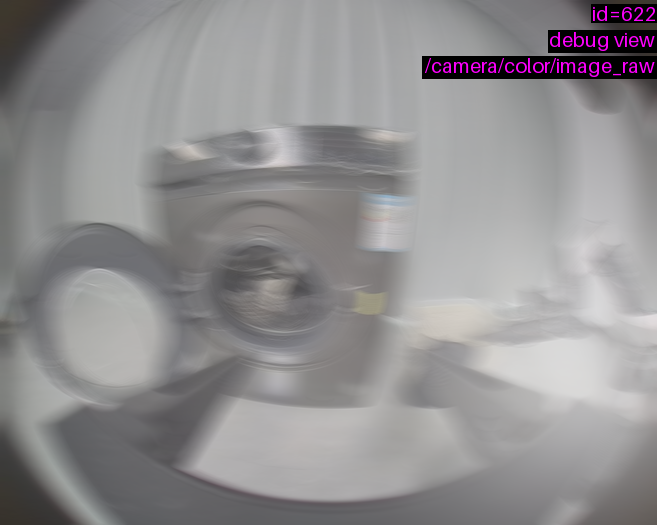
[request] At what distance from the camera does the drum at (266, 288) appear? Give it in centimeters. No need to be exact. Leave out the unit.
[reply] 72
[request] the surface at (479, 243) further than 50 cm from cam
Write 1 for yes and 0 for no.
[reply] 1
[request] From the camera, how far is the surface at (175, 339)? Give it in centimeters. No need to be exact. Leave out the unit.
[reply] 34
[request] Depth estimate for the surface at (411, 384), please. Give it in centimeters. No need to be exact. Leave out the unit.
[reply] 48
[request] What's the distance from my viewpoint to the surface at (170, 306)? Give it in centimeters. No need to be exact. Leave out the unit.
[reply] 32
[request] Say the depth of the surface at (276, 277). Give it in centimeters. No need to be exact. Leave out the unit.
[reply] 70
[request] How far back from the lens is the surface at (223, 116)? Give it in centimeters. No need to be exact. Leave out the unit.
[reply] 67
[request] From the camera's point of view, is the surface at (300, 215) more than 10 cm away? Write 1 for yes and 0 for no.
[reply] 1
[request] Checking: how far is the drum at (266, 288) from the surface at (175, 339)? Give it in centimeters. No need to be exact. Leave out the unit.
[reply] 41
